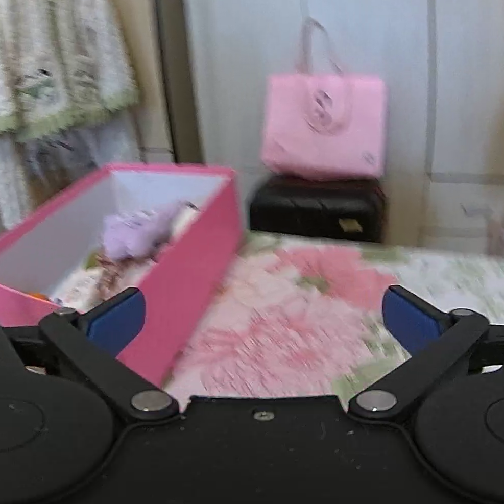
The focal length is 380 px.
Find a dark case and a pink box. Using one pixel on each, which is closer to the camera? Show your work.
Dark case: pixel (318, 208), depth ≈ 93.8 cm
Pink box: pixel (186, 267), depth ≈ 35.4 cm
Depths: 35.4 < 93.8
Closer to the camera: pink box
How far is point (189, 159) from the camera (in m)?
1.453
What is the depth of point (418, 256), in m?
0.470
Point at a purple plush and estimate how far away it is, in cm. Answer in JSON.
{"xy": [140, 232], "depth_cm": 38.5}
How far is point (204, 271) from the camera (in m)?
0.397
